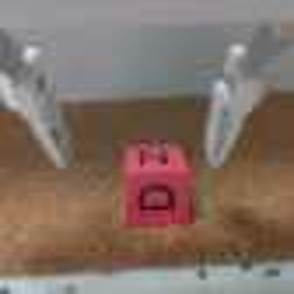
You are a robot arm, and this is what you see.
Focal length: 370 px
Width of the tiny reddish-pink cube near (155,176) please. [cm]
3.1
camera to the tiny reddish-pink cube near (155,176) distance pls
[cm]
19.0
